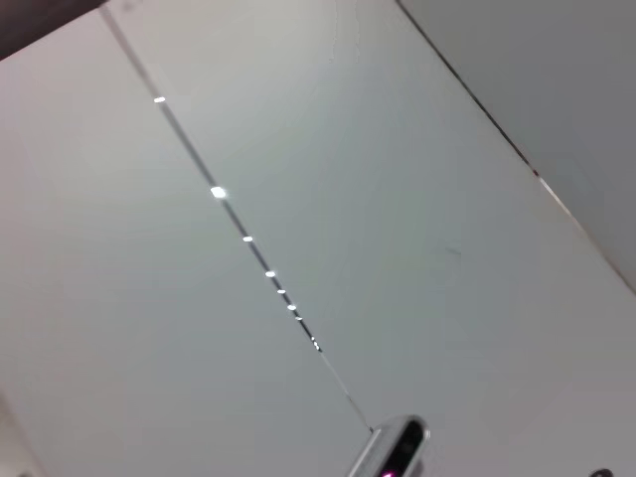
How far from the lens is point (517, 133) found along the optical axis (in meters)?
0.88

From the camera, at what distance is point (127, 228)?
0.86 meters

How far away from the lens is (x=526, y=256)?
85.0 centimetres

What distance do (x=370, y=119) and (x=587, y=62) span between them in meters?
0.30

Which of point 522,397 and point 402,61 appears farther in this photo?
point 402,61

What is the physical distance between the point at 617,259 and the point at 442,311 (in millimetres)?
250

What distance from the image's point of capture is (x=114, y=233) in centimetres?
86.0

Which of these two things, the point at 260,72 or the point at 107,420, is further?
the point at 260,72

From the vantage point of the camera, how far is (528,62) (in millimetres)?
815

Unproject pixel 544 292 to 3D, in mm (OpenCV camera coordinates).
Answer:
(303, 73, 836)

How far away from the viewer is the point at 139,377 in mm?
820

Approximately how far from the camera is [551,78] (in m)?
0.79

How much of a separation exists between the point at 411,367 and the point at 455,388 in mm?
63

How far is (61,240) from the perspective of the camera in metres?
0.85

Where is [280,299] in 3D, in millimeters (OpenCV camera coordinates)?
(-62, 84, 843)

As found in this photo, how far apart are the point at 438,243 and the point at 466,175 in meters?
0.11

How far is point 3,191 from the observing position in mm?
867

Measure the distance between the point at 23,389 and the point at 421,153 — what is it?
644mm

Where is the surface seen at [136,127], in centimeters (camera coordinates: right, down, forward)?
(-27.8, -16.6, 89.5)

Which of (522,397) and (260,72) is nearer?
(522,397)

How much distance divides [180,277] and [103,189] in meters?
0.17
